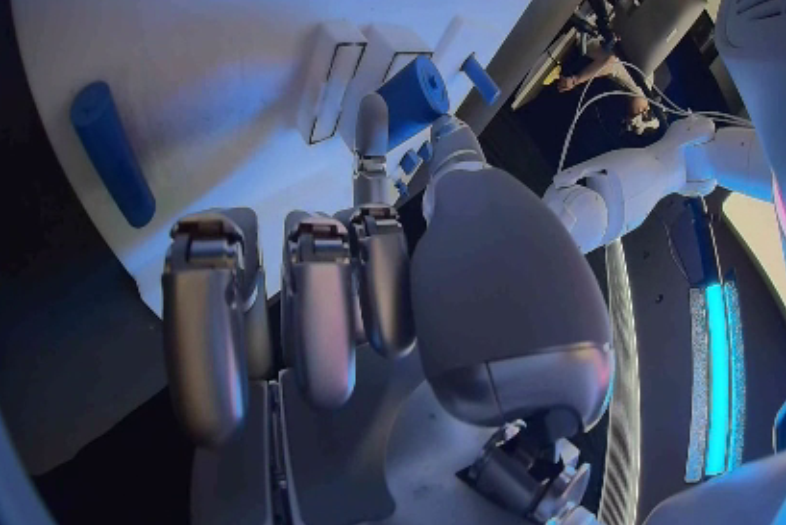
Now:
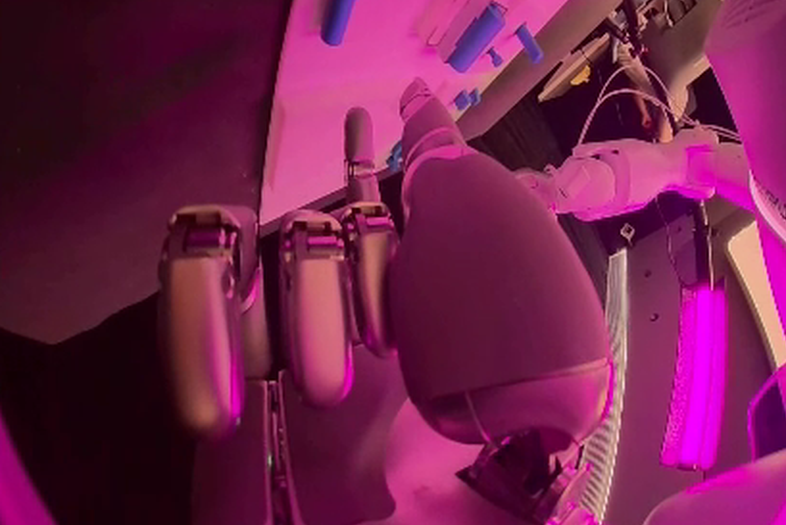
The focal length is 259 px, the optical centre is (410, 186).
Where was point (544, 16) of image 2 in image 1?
[500, 35]
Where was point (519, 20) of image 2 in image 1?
[464, 51]
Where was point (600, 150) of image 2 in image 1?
[586, 173]
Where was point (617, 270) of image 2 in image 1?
[614, 258]
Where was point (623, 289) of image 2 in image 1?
[623, 276]
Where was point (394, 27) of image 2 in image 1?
[261, 135]
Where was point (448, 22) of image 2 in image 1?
[340, 102]
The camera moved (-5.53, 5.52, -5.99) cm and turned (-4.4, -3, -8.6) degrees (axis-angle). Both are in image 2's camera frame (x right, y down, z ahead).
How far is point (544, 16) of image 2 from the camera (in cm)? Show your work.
Same point in image 1: (500, 35)
Lens distortion: too large to triangulate
Depth ~ 32.2 cm
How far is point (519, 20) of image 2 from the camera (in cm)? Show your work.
Same point in image 1: (464, 51)
Lens distortion: too large to triangulate
Depth ~ 27.3 cm
